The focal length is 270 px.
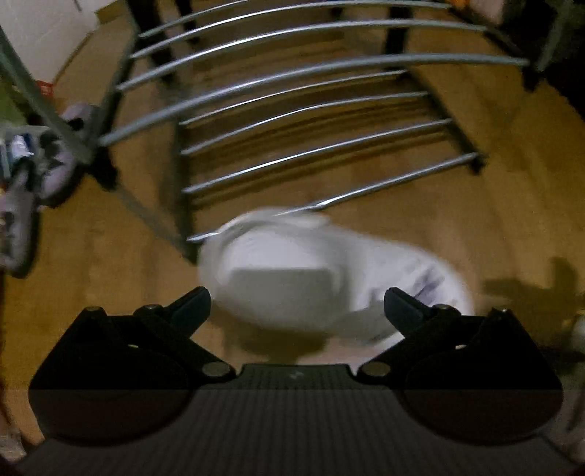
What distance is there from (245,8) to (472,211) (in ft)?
2.875

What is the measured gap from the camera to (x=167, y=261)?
317 mm

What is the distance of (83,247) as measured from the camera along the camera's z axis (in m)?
0.334

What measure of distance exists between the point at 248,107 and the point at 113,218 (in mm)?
282

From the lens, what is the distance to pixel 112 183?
0.155 metres

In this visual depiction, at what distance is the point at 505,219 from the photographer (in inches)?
12.22

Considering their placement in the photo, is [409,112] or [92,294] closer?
[92,294]

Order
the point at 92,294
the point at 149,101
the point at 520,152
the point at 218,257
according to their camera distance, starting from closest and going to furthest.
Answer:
the point at 218,257 < the point at 92,294 < the point at 520,152 < the point at 149,101

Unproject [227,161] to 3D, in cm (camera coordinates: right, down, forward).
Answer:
(-9.7, -9.9, 37.7)

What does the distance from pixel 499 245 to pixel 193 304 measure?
36.9cm

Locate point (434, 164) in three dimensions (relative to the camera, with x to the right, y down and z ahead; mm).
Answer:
(197, -93, 345)

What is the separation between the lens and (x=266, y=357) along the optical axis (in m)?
0.263

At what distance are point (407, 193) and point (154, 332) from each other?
334mm

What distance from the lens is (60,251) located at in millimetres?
334

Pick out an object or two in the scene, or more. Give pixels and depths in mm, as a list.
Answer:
- wood floor (475, 182): 338 mm

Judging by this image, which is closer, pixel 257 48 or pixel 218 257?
pixel 218 257

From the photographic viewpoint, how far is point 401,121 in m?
0.394

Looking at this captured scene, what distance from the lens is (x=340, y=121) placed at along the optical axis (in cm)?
39.8
